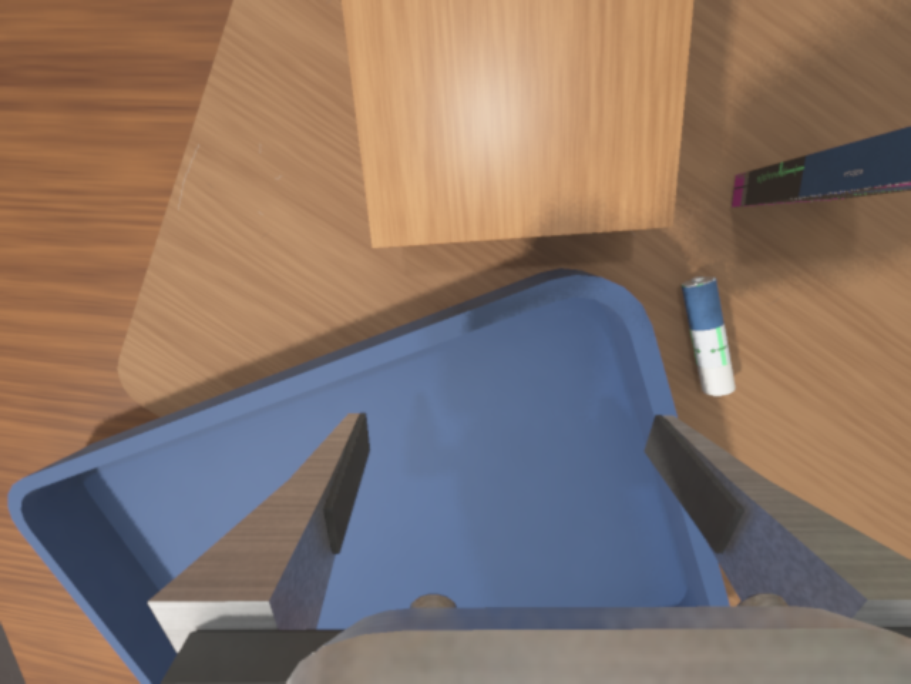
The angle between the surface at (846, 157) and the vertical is 0°.
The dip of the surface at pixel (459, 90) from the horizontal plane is 0°.
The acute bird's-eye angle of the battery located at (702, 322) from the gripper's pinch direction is 70°.
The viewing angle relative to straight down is 17°.
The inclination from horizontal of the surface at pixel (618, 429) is 0°.
